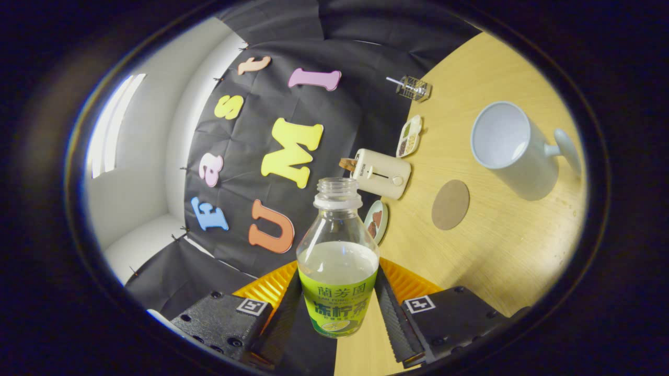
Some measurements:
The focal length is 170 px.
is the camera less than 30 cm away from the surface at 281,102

No.

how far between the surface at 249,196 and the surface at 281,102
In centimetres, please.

60.1 cm.

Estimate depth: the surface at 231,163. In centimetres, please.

80.3 cm.

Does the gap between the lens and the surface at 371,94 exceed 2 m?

No.

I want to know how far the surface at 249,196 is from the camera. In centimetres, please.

82.5 cm.

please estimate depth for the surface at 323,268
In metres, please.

0.093 m.

